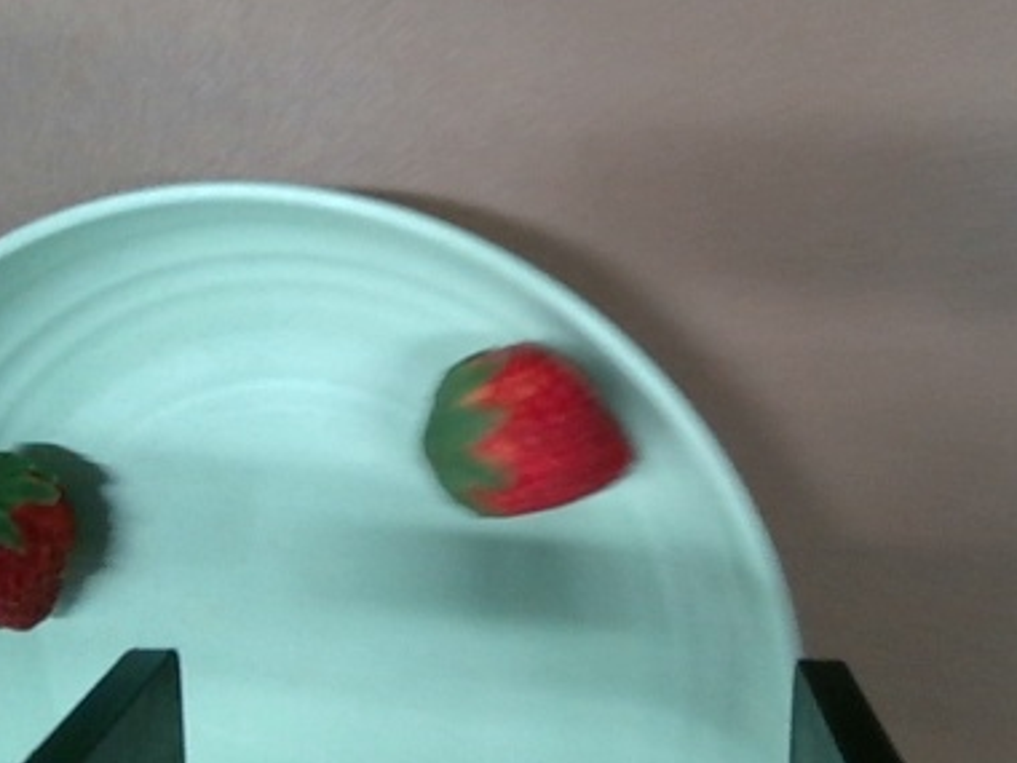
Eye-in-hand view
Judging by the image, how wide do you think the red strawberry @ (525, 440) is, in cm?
3.2cm
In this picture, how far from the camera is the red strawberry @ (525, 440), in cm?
17.9cm
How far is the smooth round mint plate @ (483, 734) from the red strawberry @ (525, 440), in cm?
7.2cm
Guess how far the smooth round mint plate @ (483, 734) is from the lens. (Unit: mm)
211mm
